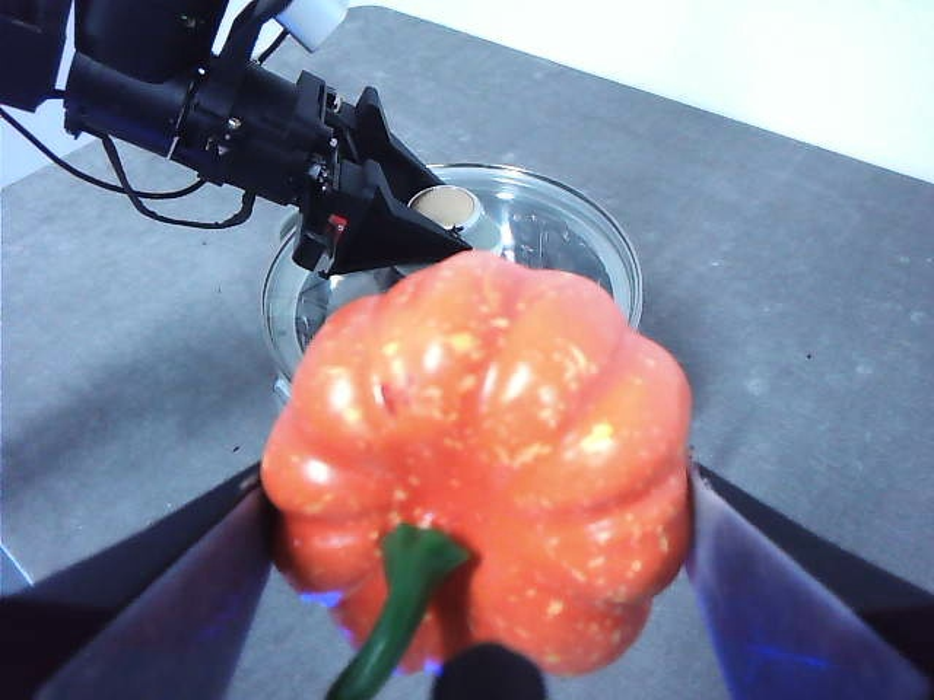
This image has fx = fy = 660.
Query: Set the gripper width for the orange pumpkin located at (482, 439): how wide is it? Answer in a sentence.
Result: It measures about 6.8 centimeters.
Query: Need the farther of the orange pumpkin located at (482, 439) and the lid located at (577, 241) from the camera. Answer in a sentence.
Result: I think the lid.
